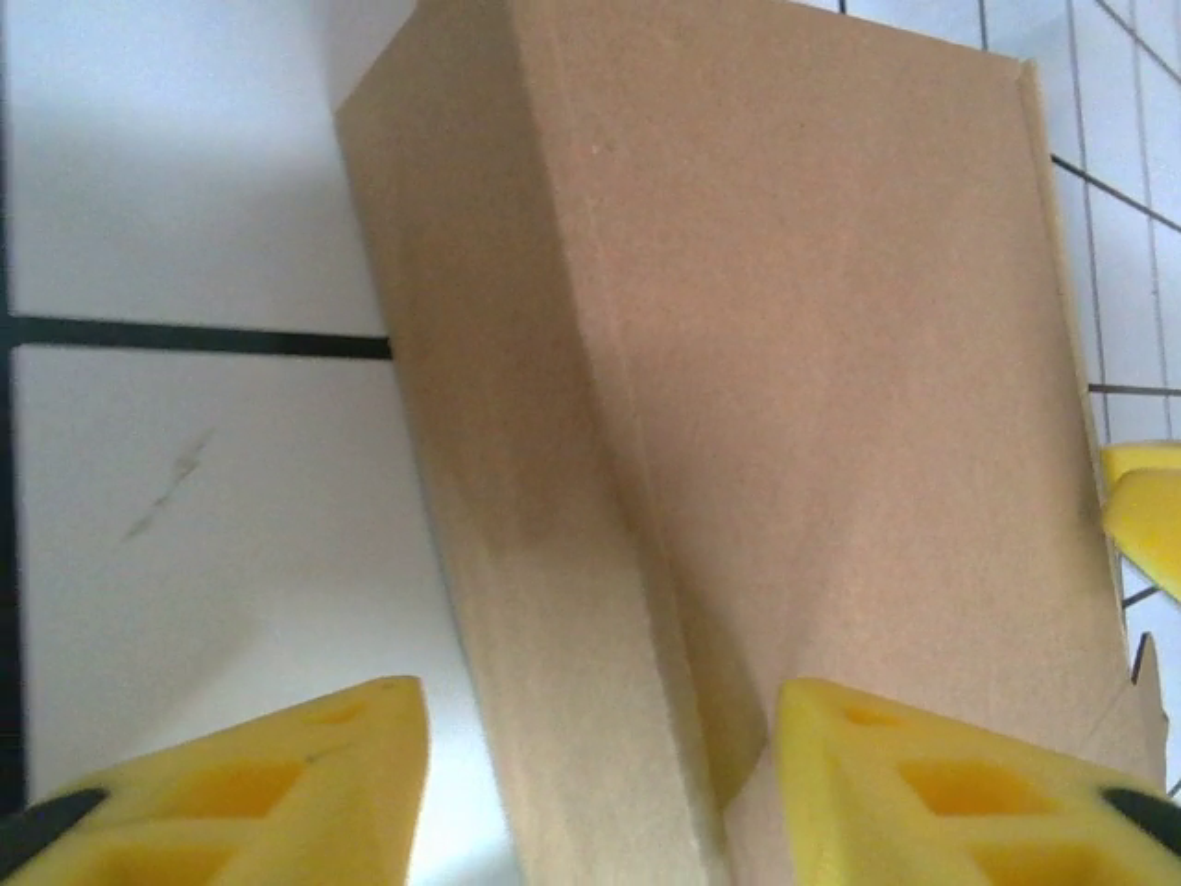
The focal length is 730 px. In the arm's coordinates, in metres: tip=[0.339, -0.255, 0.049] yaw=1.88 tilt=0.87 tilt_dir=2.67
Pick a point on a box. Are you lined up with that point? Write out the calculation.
Box: pixel (833, 370)
Where the gripper would land, going straight down: (598, 713)
Gap right in the image ≈ 0.035 m
Gap up in the image ≈ 0.048 m
Image right, in the arm's axes = (cos(yaw), sin(yaw)) = (cos(1.88), sin(1.88)) = (-0.304, 0.953)
Image up, in the arm's axes = (-sin(yaw), cos(yaw)) = (-0.953, -0.304)
Move = gap right × image right + gap up × image up = 0.035 × (-0.304, 0.953) + 0.048 × (-0.953, -0.304) = (-0.056, 0.019) m
New position = tip + move = (0.339, -0.255) + (-0.056, 0.019) = (0.283, -0.236) m
Distance to move = √((-0.056)² + 0.019²) = 0.059 m
Lined up (within 0.02 m)? 0.059 ≥ 0.02, so no
